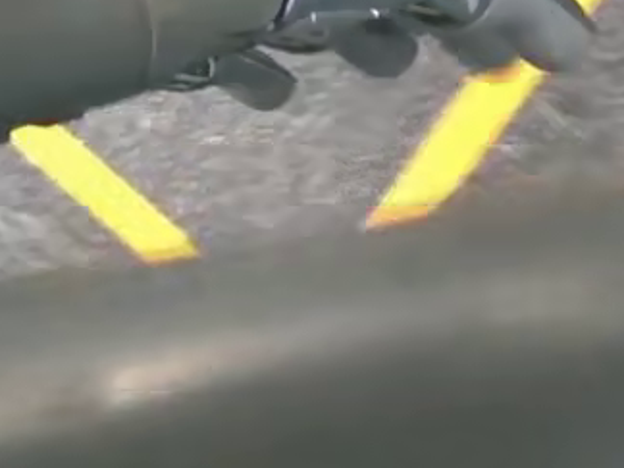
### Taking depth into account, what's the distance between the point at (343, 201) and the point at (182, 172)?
The point at (343, 201) and the point at (182, 172) are 11.3 cm apart.

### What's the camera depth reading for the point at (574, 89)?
The point at (574, 89) lies at roughly 41.5 cm from the camera.

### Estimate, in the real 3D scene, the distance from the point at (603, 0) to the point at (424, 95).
Measured in 3D, the distance from the point at (603, 0) to the point at (424, 95) is 10.7 cm.

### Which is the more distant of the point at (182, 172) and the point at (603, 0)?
Of the point at (182, 172) and the point at (603, 0), the one sitting further away is the point at (182, 172).

